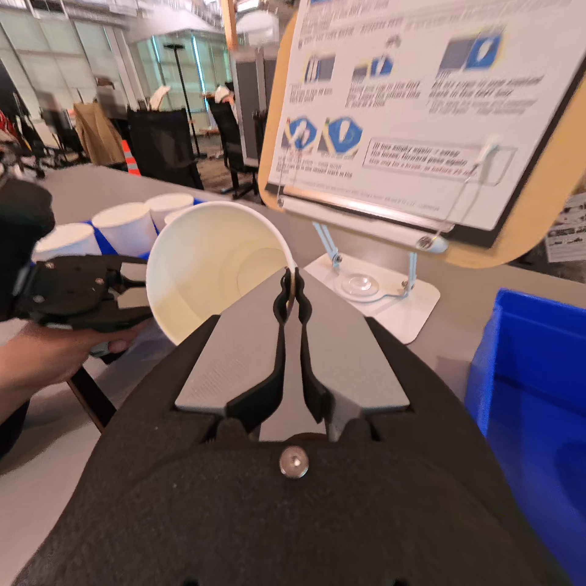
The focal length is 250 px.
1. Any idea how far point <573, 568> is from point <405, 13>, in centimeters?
46.2 cm
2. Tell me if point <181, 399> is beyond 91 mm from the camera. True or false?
false
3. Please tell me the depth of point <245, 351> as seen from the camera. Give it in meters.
0.079 m
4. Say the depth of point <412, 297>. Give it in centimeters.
39.7 cm
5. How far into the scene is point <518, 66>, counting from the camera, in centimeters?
19.0 cm
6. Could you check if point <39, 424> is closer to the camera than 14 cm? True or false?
false
